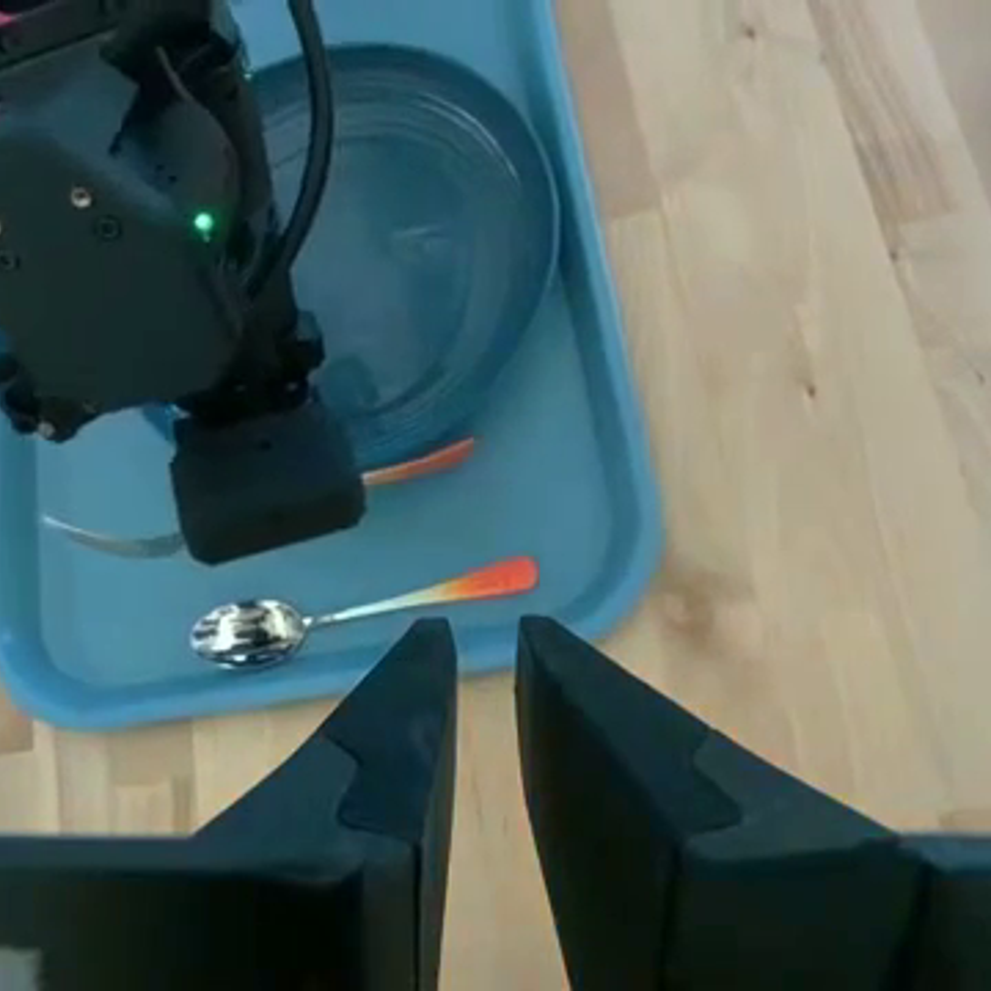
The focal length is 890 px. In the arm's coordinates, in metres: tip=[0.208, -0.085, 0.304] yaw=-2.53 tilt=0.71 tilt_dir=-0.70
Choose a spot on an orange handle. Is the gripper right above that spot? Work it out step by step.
Orange handle: at (430, 463)
Spot straight below the gripper: (567, 770)
Error right in the image: about -0.056 m
Error up in the image: about 0.146 m
Image right, in the arm's axes = (cos(yaw), sin(yaw)) = (cos(-2.53), sin(-2.53)) = (-0.819, -0.574)
Image up, in the arm's axes = (-sin(yaw), cos(yaw)) = (0.574, -0.819)
Move = error right * image right + error up * image up = -0.056 * (-0.819, -0.574) + 0.146 * (0.574, -0.819) = (0.130, -0.087) m
Target = tip + move = (0.208, -0.085) + (0.130, -0.087) = (0.338, -0.172) m
Distance to move = sqrt(0.130^2 + (-0.087)^2) = 0.156 m
Lined up (within 0.02 m)? 0.156 >= 0.02, so no
